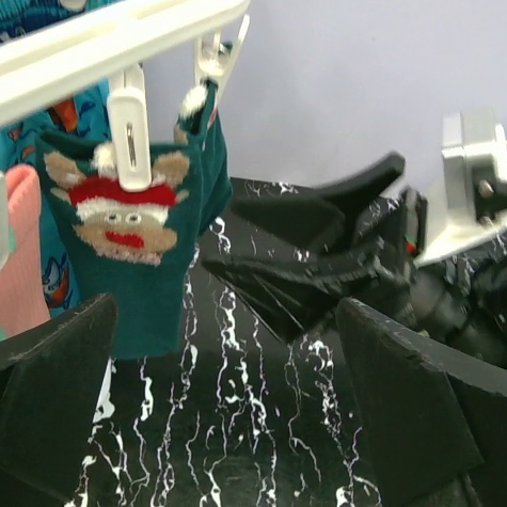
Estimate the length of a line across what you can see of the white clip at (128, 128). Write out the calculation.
Real span ≈ 1.6 cm
Endpoints: (110, 130), (148, 126)
Span in pixels = √((148 − 110)² + (130 − 126)²) = 38 px
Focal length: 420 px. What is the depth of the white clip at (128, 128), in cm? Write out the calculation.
Depth = focal length × real span / span in pixels = 420 × 1.6 / 38 = 17.7 cm
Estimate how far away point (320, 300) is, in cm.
24.4
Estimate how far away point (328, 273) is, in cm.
22.9
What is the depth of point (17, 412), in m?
0.081
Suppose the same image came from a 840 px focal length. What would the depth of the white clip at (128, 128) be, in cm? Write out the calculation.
Depth = focal length × real span / span in pixels = 840 × 1.6 / 38 = 35.4 cm
